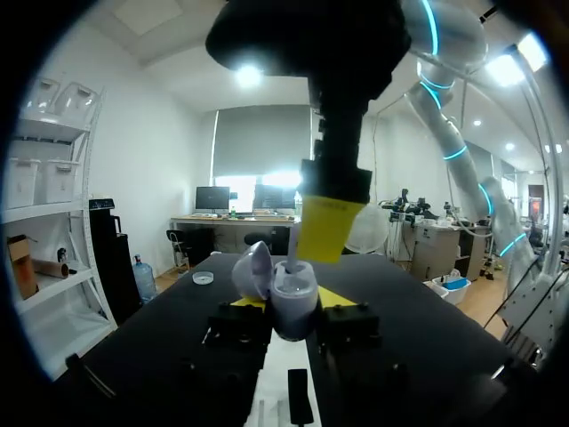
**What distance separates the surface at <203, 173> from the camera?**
283.0 cm.

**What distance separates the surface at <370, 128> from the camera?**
273.1 cm.

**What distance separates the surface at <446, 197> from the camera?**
251.4 cm.

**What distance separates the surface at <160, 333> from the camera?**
21.3 cm.

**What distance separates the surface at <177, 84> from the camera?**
164.2 cm.

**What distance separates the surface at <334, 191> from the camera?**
6.6 cm.

